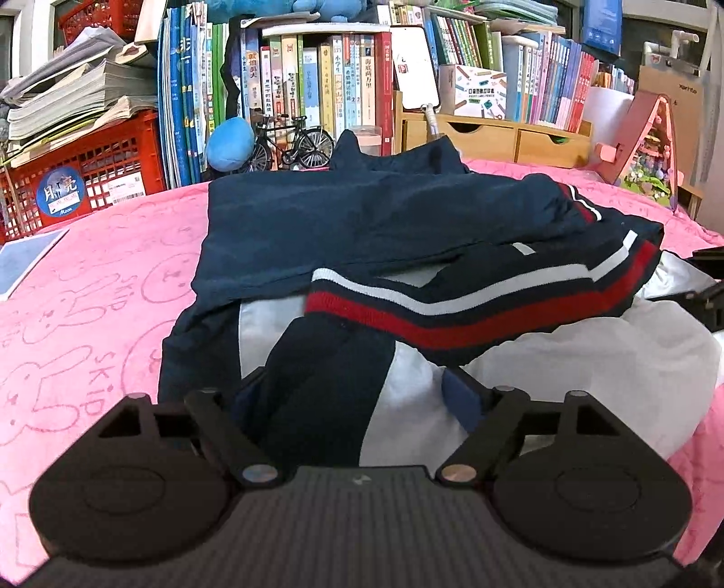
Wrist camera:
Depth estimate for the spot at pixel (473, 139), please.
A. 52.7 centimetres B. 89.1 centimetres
A
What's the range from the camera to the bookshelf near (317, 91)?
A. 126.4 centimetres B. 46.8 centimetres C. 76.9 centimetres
B
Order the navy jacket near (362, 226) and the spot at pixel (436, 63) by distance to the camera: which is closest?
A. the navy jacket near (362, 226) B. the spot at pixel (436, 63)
A
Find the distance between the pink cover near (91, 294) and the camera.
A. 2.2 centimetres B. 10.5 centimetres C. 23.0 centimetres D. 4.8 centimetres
C
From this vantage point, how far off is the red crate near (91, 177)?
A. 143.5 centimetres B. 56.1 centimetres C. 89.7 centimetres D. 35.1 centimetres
D
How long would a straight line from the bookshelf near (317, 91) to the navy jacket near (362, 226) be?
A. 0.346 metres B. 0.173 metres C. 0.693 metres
A
